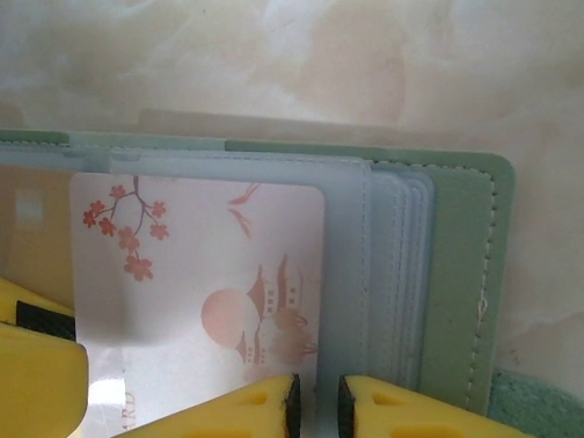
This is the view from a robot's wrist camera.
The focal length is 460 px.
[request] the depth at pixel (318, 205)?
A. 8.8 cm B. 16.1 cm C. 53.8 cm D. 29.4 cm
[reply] A
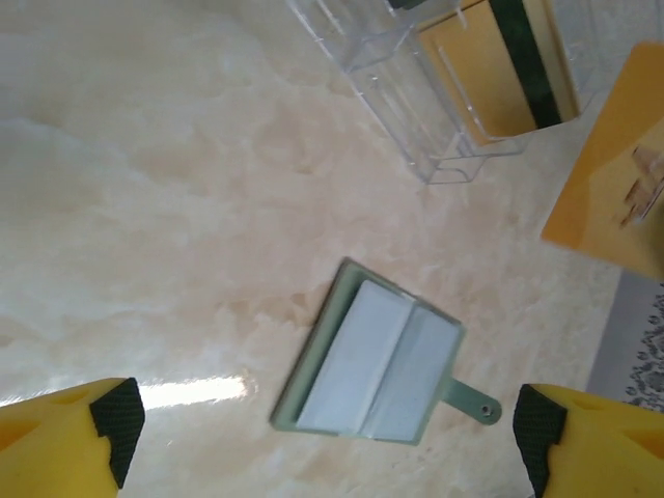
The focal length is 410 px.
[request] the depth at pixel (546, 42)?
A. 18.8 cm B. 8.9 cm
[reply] A
